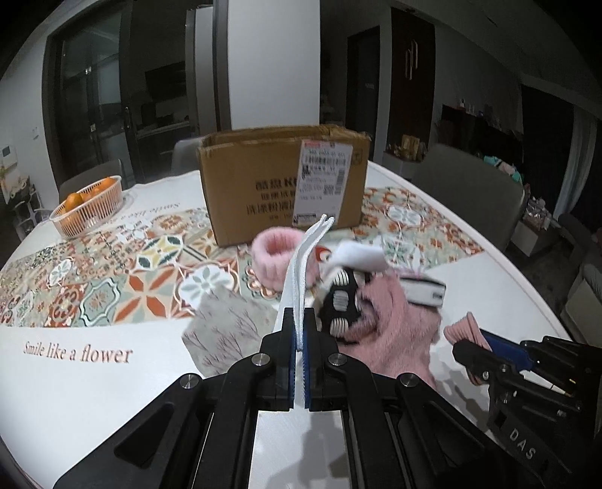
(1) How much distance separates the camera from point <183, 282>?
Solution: Roughly 27.6 centimeters
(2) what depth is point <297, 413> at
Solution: Roughly 15.7 centimeters
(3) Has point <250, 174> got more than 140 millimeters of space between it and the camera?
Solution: Yes
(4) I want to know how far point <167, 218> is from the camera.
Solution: Roughly 41.4 centimeters
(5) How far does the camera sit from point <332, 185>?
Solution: Roughly 31.2 centimeters
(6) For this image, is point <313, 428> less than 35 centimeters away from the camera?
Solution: Yes
